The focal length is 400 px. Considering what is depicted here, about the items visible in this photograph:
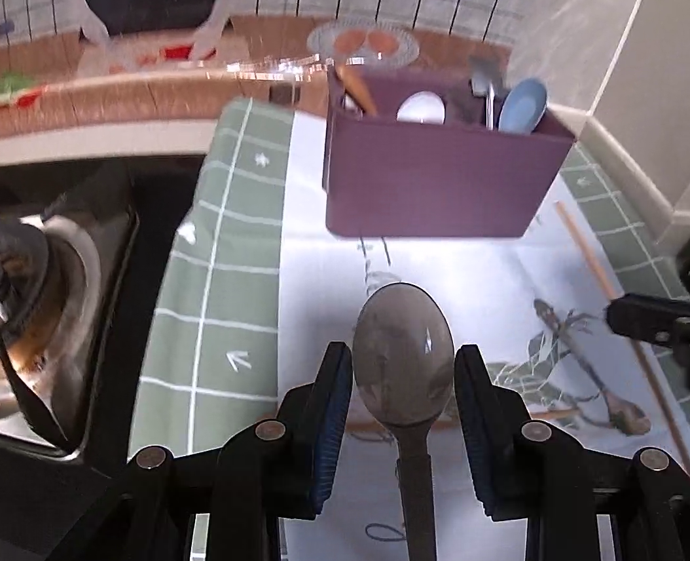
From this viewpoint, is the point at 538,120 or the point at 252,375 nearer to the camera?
the point at 252,375

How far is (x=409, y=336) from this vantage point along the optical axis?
0.12 m

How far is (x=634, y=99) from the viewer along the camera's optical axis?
1.150 ft

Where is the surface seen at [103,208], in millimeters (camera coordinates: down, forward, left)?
(-51, 268, 189)

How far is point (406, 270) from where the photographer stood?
0.983 feet

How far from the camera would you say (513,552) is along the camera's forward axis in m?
0.17

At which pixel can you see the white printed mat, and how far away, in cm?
[465,264], 31.0 cm

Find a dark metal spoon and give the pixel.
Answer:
(403, 369)

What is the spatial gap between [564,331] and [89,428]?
334 millimetres

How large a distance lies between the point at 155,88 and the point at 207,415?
349mm

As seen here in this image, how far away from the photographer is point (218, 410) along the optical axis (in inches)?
8.33

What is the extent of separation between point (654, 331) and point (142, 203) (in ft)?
1.20

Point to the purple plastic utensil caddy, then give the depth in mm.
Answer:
[439, 179], 274 mm

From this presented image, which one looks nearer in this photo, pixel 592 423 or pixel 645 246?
pixel 592 423

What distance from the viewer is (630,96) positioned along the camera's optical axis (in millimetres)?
356

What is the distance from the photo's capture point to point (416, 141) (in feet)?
0.81

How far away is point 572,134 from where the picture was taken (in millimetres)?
265

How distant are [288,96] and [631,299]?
0.37 meters

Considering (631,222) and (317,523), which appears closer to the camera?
(317,523)

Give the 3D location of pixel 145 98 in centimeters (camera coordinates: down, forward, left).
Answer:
(-19.3, 37.6, 23.0)

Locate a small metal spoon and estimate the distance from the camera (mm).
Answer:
(596, 382), 248 mm
